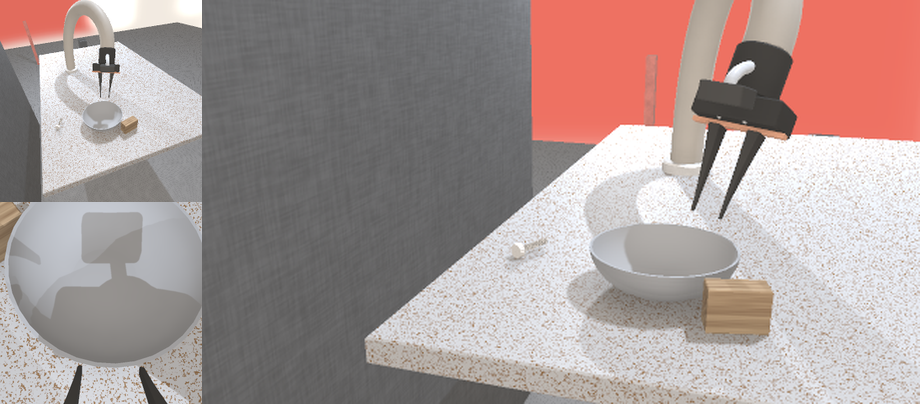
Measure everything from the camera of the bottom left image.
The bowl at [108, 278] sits 8.3 inches from the camera.
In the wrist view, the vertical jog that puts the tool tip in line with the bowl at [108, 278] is 1.8 inches up.
